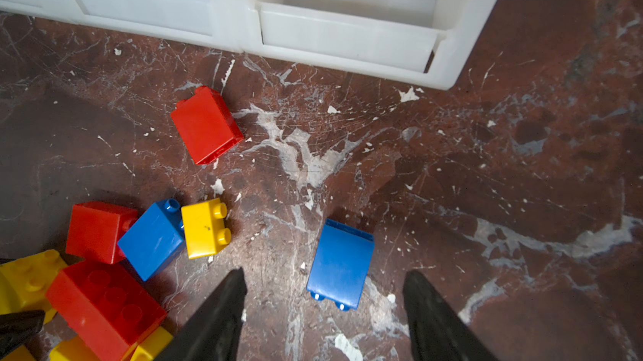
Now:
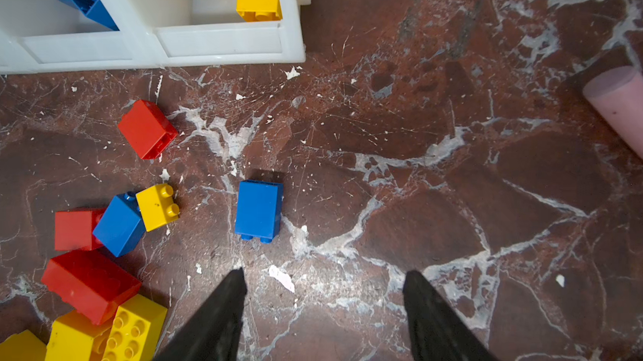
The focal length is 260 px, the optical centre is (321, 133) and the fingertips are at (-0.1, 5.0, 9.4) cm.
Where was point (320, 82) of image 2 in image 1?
[446, 115]
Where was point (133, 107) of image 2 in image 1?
[196, 95]
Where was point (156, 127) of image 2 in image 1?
[223, 128]
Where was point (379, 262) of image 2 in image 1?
out of view
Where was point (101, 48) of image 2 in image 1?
[173, 12]
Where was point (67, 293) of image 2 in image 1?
[77, 320]
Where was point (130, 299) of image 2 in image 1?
[151, 334]
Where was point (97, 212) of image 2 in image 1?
[126, 216]
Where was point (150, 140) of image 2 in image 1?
[212, 143]
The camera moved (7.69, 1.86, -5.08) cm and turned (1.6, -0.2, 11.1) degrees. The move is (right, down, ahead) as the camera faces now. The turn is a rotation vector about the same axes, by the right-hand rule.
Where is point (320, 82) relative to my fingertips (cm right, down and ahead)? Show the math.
Same point in image 1: (446, 115)
Lens distortion: small
Corrected for the turn = (446, 115) rotated by (-1.6, 0.2, -11.1) degrees = (442, 98)
Disparity in x = 442 − 320 = 122 px
Pixels from centre = 442 − 321 = 121 px
Depth = (focal length × move right − pixels from centre × move ahead) / disparity = (260 × 7.69 − 121 × (-5.08)) / 122 = (1999.4 − (-614.68)) / 122 = 2614.08 / 122 = 21.4 cm
Right of the camera ≈ 0.0 cm
Down from the camera ≈ -4.0 cm
Offset = (right, down, depth) − fingertips = (0.0, -4.0, 21.4) − (-0.1, 5.0, 9.4) = (0.1, -9.0, 12.0) cm
Would the fingertips close on that exact spot? no
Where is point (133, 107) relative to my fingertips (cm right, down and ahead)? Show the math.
Same point in image 1: (196, 95)
Lens distortion: small
Corrected for the turn = (196, 95) rotated by (-1.6, 0.2, -11.1) degrees = (193, 127)
Disparity in x = 193 − 133 = 60 px
Pixels from centre = 193 − 321 = -128 px
Depth = (focal length × move right − pixels from centre × move ahead) / disparity = (260 × 7.69 − (-128) × (-5.08)) / 60 = (1999.4 − 650.24) / 60 = 1349.16 / 60 = 22.5 cm
Right of the camera ≈ -16.2 cm
Down from the camera ≈ -2.1 cm
Offset = (right, down, depth) − fingertips = (-16.2, -2.1, 22.5) − (-0.1, 5.0, 9.4) = (-16.1, -7.1, 13.1) cm
Would the fingertips close on that exact spot? no
